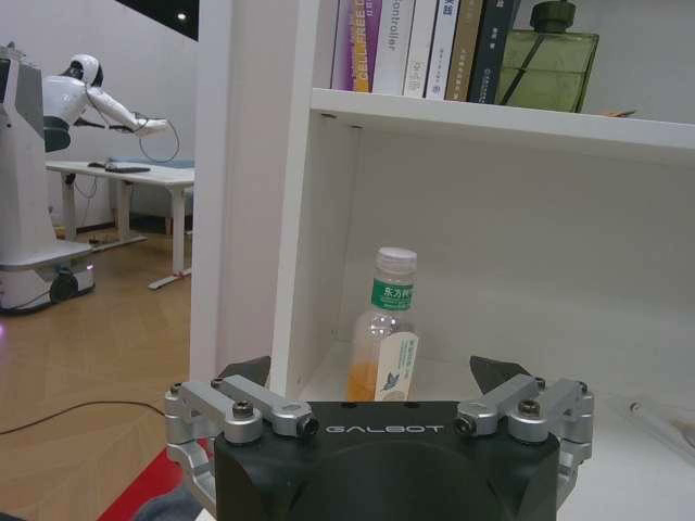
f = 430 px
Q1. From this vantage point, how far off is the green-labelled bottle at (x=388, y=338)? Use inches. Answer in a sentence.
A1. The z-distance from the camera to the green-labelled bottle at (x=388, y=338) is 16.7 inches.

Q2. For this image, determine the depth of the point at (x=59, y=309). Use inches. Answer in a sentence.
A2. Looking through the camera, the point at (x=59, y=309) is about 94.3 inches away.

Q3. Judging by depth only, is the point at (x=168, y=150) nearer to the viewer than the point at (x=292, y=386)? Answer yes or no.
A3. no

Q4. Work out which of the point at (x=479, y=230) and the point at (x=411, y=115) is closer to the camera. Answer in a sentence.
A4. Comparing the point at (x=479, y=230) with the point at (x=411, y=115), the nearer to the camera is the point at (x=411, y=115).

